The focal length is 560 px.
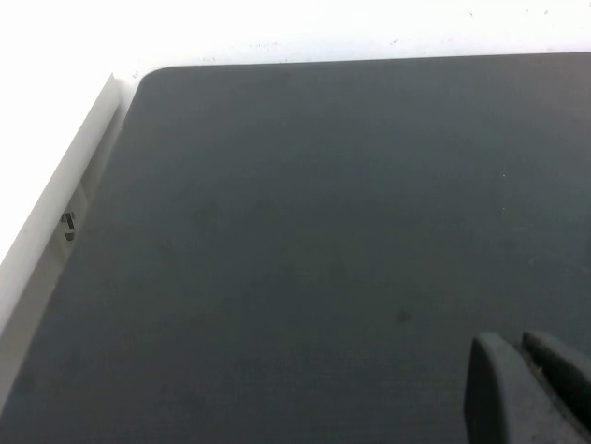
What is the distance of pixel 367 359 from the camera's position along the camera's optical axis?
293mm

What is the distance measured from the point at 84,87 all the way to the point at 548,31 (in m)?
0.464

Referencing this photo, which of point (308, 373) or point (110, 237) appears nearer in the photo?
point (308, 373)

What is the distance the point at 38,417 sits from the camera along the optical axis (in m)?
0.274

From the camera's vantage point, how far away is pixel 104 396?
0.282 m

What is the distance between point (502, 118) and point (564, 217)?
0.132 meters

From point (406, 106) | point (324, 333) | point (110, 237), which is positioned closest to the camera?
point (324, 333)

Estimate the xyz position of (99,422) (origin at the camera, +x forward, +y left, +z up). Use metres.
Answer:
(0.271, 0.094, -0.096)

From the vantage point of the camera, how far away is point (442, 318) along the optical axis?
1.025ft

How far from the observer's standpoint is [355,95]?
20.44 inches

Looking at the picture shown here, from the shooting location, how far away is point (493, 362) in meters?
0.096

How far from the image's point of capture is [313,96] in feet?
1.707

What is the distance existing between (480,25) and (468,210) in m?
0.277

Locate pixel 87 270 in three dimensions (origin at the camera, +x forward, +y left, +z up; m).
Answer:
(0.353, 0.130, -0.030)

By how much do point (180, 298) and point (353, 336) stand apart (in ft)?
0.341

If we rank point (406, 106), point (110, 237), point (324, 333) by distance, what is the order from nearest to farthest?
point (324, 333) → point (110, 237) → point (406, 106)

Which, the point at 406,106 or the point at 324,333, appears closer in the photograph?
the point at 324,333

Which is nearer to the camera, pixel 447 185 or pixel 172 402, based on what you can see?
pixel 172 402

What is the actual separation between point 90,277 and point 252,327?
0.364 ft

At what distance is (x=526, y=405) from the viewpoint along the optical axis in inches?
3.25

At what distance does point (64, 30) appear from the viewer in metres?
0.571

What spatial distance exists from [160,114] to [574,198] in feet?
1.114

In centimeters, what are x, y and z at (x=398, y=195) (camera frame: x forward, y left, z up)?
(39.9, -7.3, 1.9)
